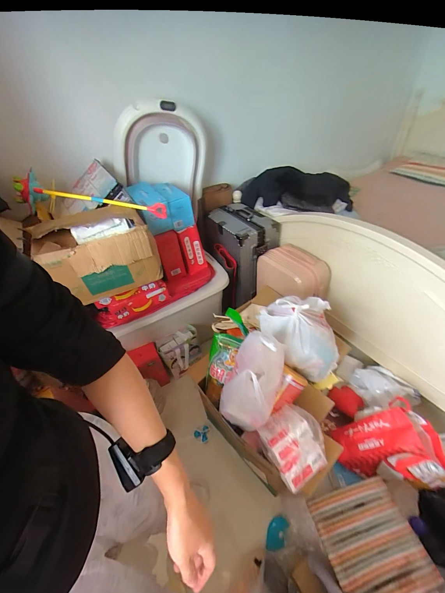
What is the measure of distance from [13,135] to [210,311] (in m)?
1.18

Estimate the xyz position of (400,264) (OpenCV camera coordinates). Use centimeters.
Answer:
(68.3, -12.3, 94.1)

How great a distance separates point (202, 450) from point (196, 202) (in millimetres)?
1291

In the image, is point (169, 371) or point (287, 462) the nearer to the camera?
point (287, 462)

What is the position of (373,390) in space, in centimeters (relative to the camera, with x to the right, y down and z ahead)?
(70.2, 43.4, 113.6)

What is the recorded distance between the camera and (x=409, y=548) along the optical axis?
670mm

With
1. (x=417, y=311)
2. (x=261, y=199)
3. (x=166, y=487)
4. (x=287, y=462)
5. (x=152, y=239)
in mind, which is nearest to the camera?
(x=166, y=487)

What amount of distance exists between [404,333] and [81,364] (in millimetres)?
1241

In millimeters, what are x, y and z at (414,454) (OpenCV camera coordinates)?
(619, 508, 790)

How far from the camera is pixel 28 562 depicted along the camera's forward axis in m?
0.24

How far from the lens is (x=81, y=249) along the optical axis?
30.33 inches

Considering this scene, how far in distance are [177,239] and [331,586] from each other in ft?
4.07

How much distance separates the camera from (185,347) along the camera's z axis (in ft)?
4.00

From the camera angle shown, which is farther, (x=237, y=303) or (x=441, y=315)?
(x=237, y=303)

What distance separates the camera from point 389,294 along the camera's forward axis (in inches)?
40.97

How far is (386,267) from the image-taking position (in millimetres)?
979

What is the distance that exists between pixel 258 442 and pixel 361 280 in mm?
807

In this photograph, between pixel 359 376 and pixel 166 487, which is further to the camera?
pixel 359 376

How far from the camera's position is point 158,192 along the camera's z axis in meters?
1.12

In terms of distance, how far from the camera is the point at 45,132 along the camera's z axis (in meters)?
1.07

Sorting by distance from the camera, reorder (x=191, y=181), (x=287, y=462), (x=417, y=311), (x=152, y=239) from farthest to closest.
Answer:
1. (x=191, y=181)
2. (x=417, y=311)
3. (x=152, y=239)
4. (x=287, y=462)

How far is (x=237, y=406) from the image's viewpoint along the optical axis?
2.245 feet

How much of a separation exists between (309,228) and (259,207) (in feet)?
1.24
